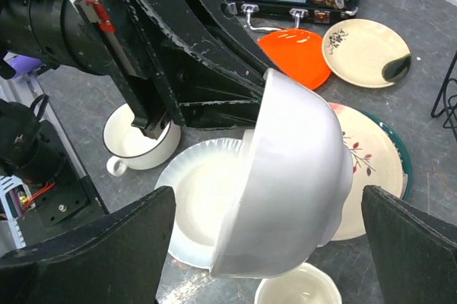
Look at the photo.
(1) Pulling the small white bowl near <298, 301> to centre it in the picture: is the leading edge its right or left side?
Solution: left
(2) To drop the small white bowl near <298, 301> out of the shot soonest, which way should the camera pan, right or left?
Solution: left
